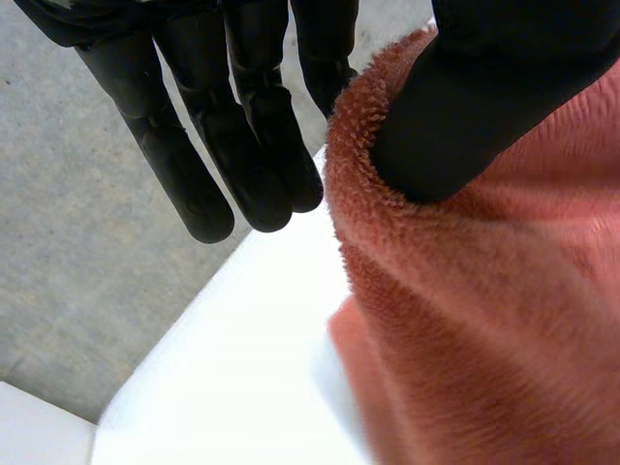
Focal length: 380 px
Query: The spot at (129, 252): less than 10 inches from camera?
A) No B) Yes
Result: A
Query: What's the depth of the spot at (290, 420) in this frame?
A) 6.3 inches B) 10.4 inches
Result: B
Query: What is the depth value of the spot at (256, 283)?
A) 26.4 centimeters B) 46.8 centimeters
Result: B
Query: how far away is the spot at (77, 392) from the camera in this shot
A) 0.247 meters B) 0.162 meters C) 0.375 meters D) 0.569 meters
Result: D
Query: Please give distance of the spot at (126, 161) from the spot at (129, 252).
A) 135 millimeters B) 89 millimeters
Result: A
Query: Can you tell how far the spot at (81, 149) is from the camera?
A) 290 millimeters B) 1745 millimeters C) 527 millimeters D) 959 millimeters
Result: C
